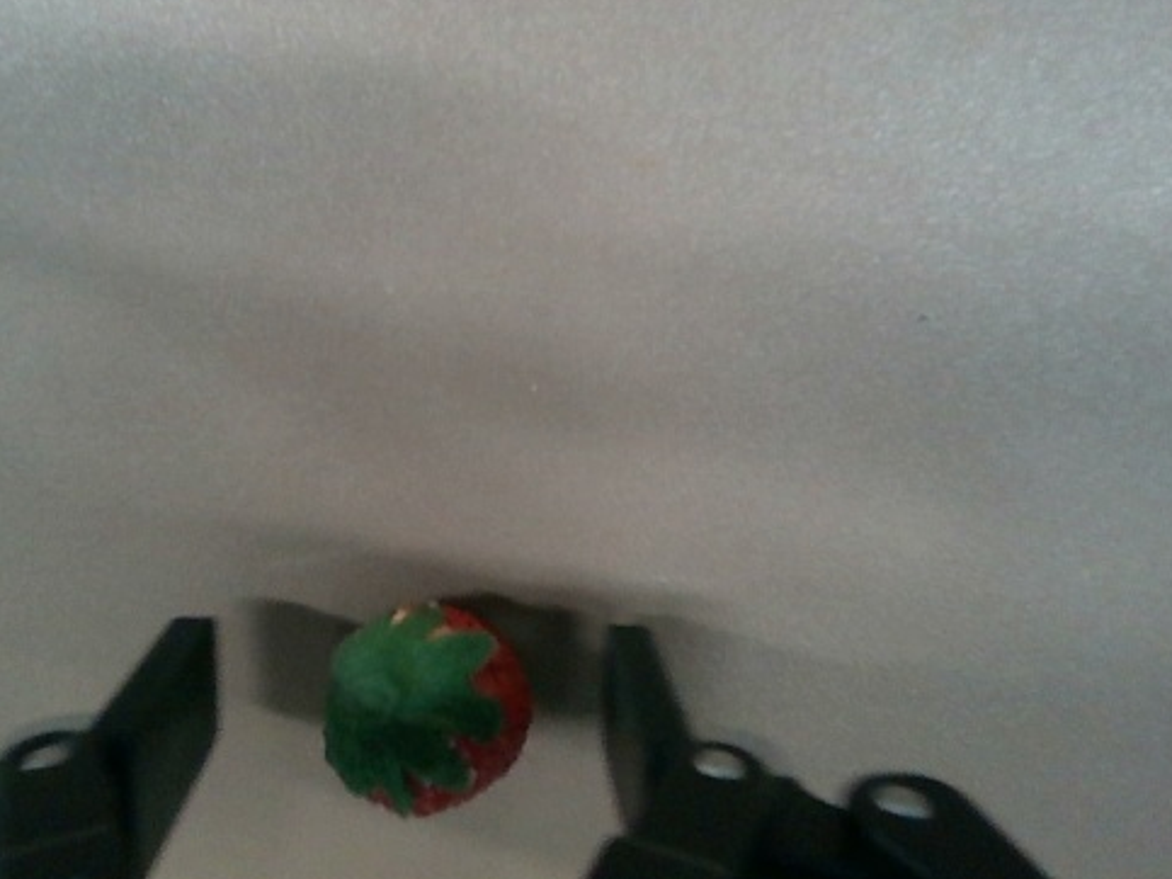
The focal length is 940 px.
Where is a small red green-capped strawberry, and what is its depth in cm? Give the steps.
Position in the image: (430, 690)
Opposite edges: (329, 756), (520, 661)
Size in pixels = √((520 − 329)² + (756 − 661)²) = 213 px
Real size ≈ 3.2 cm
Distance from the camera = focal length × real size ÷ size in pixels = 940 × 3.2 ÷ 213 = 14.1 cm
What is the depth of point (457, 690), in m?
0.137
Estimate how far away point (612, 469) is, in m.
0.149
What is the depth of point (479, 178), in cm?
14.1
